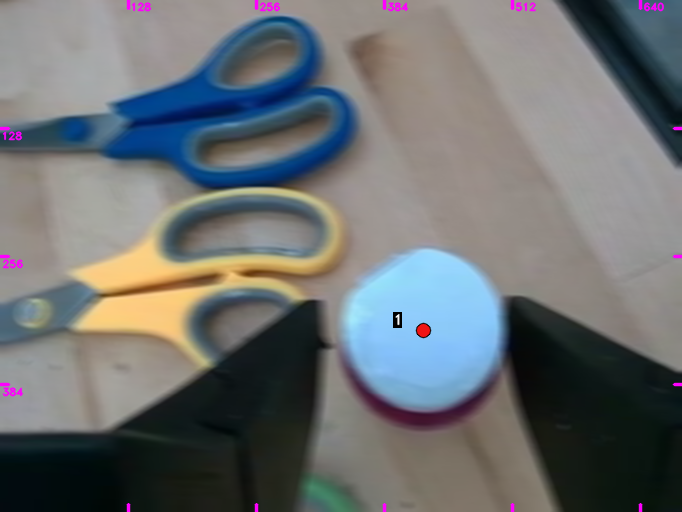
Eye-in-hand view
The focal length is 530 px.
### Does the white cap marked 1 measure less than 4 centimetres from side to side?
Yes

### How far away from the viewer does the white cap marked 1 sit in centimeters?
8.5

